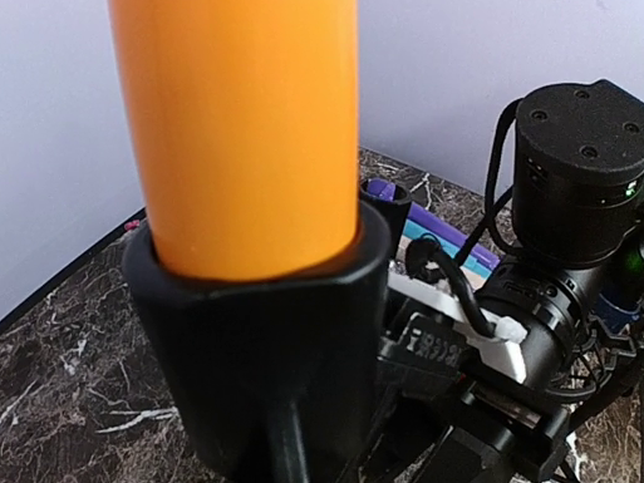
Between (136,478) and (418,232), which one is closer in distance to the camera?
(136,478)

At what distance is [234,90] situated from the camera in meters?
0.043

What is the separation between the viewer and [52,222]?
42.8cm

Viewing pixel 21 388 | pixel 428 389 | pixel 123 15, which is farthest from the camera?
pixel 21 388

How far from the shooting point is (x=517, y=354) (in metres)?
0.141

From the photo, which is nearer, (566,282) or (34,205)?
(566,282)

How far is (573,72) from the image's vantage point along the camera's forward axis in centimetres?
60.9

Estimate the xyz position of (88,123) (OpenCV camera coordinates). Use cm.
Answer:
(-26.2, -13.8, 42.8)

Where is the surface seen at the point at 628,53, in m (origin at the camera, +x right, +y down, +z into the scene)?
(0.508, -0.314, 0.543)

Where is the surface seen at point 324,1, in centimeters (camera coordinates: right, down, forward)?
(0.1, -2.7, 4.3)

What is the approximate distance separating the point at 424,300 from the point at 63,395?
1.205ft

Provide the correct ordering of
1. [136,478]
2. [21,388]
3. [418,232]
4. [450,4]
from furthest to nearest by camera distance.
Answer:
[450,4] > [418,232] > [21,388] > [136,478]

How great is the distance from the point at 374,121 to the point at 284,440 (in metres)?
0.831

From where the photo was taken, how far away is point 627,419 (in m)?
0.407

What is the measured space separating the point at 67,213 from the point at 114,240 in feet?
0.265

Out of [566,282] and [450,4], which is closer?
[566,282]

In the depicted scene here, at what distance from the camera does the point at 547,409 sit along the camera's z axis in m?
0.136

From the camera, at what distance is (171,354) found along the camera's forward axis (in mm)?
56

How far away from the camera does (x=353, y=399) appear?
65mm

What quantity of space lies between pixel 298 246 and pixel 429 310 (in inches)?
2.84

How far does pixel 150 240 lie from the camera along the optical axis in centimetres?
5.8

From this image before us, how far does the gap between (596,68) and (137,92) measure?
0.777m

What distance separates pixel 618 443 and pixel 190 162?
54.7 centimetres
